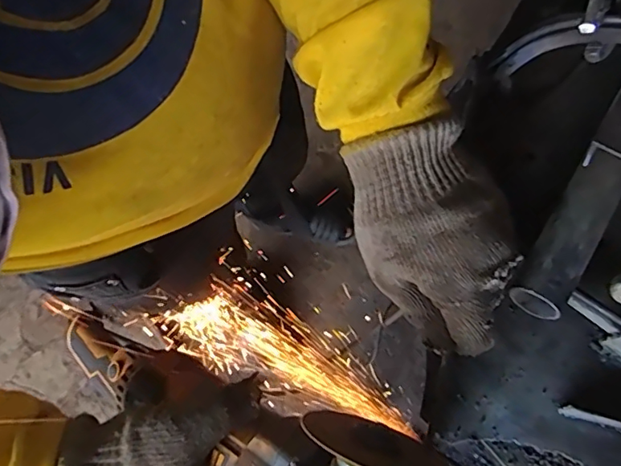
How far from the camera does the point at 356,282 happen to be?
1.212 m

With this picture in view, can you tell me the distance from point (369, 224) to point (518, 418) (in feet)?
0.511

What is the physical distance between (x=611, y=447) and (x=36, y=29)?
0.377m

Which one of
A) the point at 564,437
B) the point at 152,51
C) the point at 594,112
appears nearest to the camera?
the point at 152,51

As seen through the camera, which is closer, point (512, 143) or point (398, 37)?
point (398, 37)

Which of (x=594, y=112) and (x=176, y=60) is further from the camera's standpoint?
(x=594, y=112)

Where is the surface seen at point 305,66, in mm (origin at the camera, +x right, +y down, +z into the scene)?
(-3, -95, 298)

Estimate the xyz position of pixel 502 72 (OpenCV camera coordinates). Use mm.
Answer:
(140, -116, 371)

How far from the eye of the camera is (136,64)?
0.236m

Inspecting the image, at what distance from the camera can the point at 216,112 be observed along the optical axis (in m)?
0.284

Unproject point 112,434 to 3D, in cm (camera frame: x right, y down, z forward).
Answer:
(-12.0, 12.2, 32.2)

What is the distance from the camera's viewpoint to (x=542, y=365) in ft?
1.075

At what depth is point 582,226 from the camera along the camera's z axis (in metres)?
0.303

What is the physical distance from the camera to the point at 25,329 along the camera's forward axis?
1226mm

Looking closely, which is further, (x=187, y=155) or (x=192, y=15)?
(x=187, y=155)

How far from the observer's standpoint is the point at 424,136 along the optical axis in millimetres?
274

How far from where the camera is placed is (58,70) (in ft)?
0.727

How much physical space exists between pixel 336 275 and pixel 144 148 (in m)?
0.987

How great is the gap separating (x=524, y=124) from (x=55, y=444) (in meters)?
0.371

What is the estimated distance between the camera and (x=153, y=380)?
0.385 m

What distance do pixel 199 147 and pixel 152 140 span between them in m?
0.031

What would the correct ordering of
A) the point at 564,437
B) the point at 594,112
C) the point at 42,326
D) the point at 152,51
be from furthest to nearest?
the point at 42,326 > the point at 594,112 > the point at 564,437 > the point at 152,51

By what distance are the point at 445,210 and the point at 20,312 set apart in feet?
3.997
